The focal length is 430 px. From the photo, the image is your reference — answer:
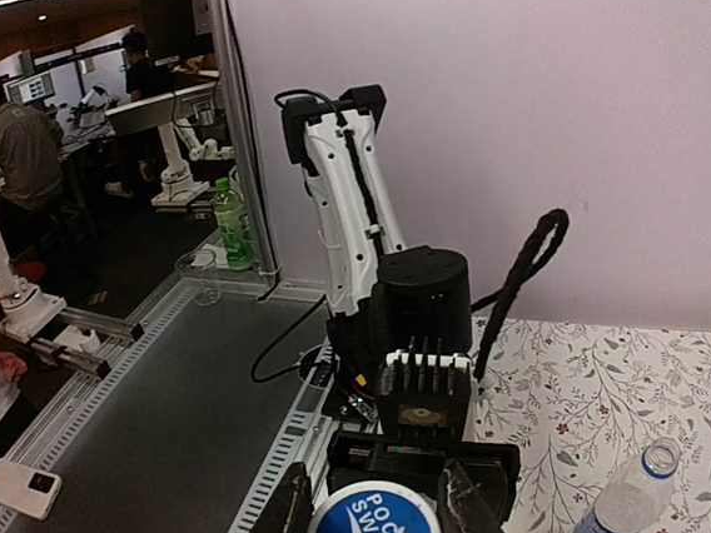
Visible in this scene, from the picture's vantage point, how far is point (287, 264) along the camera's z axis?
86.5 cm

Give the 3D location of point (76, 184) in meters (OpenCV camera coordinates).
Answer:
(-2.226, -0.644, 2.868)

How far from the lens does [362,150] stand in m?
0.362

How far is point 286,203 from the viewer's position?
79.2cm

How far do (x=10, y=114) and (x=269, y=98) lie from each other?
1877mm

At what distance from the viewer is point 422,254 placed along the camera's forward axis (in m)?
0.277

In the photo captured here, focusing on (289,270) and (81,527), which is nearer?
(81,527)

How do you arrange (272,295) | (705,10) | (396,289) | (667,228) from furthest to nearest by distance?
(272,295), (667,228), (705,10), (396,289)

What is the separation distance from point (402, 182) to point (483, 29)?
0.284 meters

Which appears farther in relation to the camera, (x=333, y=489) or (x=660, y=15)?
(x=660, y=15)

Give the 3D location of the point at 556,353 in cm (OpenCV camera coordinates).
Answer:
(32.5, 14.2, 63.1)

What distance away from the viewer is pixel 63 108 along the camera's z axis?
2.725 metres

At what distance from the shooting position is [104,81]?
3103 mm

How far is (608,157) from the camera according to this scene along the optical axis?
1.869 ft

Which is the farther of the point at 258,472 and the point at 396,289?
the point at 258,472

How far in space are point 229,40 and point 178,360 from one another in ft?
1.844

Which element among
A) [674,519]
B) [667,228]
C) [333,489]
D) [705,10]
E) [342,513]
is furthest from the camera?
[667,228]

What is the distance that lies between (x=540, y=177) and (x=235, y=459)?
2.032 feet

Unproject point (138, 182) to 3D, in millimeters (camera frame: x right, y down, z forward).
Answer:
(-1896, -728, 3347)

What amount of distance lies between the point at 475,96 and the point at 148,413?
0.711 metres

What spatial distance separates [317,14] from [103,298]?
7.811 feet

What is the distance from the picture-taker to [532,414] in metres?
0.540

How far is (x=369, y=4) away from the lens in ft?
1.833
